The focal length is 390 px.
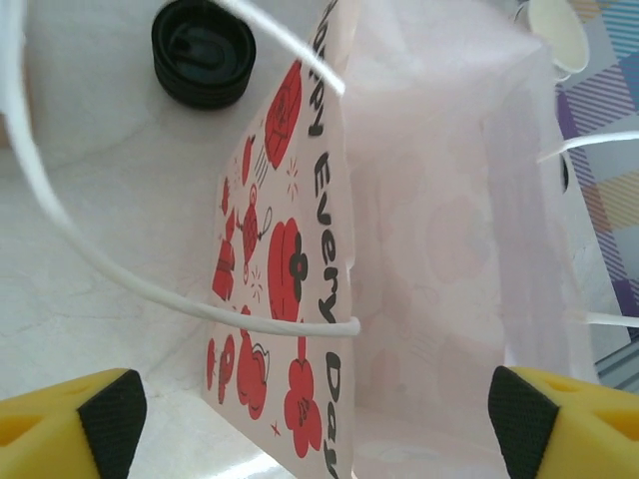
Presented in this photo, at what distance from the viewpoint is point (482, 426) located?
220 mm

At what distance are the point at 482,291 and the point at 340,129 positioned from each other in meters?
0.147

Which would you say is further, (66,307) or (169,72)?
(169,72)

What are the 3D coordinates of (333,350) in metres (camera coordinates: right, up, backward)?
(0.007, -0.038, -0.134)

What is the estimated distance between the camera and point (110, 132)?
1.148 ft

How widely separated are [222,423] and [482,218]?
27.1 centimetres

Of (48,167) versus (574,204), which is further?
(574,204)

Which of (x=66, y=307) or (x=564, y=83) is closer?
(x=66, y=307)

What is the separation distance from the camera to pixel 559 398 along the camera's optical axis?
0.072m

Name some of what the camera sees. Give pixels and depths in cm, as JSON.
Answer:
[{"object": "red-printed paper bag", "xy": [290, 259], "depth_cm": 17.1}]

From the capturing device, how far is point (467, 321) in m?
0.236

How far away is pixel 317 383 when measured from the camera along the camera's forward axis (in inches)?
5.75

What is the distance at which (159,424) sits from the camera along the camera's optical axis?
0.319 m

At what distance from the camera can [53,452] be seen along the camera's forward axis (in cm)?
6.3

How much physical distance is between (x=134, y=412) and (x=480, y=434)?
202mm

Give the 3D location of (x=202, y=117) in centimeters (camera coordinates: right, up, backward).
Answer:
(-11.1, 12.3, -38.9)

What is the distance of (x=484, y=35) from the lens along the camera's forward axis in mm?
194

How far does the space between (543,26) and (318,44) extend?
325 millimetres
